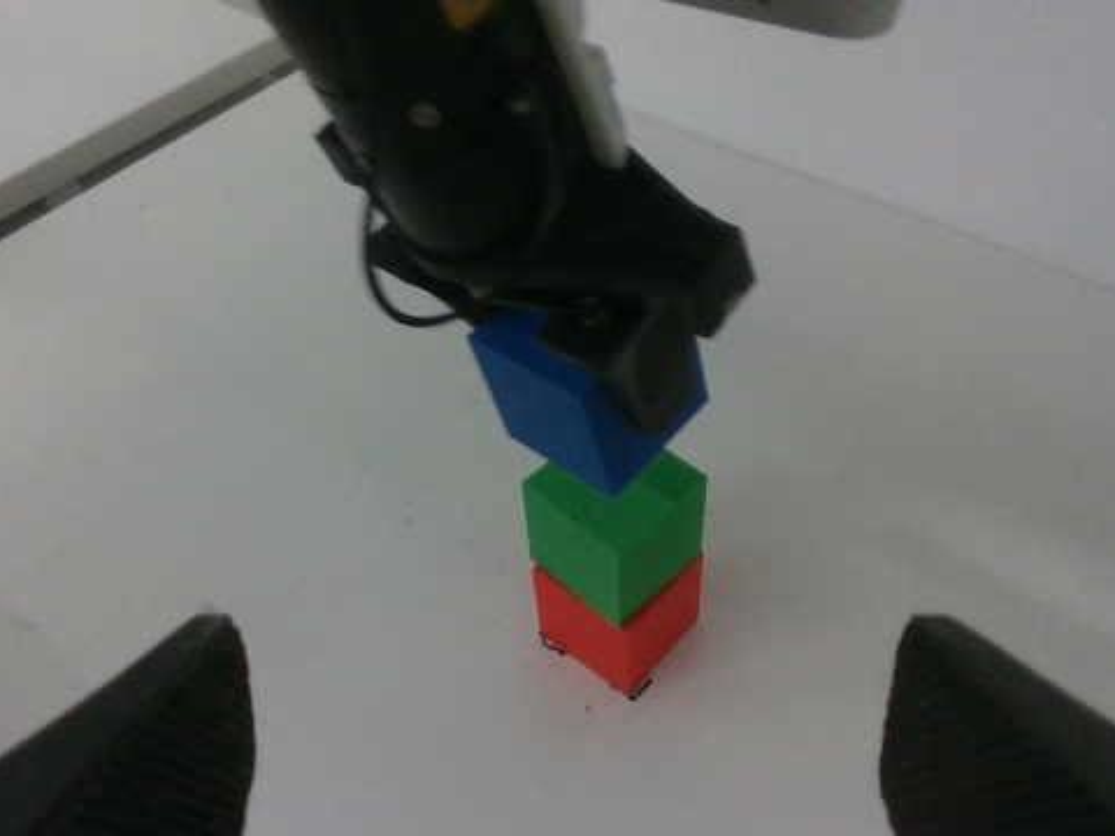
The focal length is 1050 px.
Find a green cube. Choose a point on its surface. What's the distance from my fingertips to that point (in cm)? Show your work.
Where the fingertips would meet: at (570, 695), depth ≈ 11.9 cm
Green cube: at (616, 544), depth ≈ 37.4 cm
Forward = object depth − fingertip depth = 37.4 − 11.9 = 25.5 cm
Right of the fingertips ≈ 3.1 cm
Down from the fingertips ≈ 1.4 cm
Distance = √(forward² + right² + down²) = √(25.5² + 3.1² + 1.4²) = 25.7 cm
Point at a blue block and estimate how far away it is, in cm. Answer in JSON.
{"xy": [565, 419], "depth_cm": 32.1}
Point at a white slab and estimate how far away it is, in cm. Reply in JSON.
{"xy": [131, 437], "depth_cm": 57.5}
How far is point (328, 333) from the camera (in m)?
0.613
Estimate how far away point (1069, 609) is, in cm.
46.0
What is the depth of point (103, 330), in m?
0.634
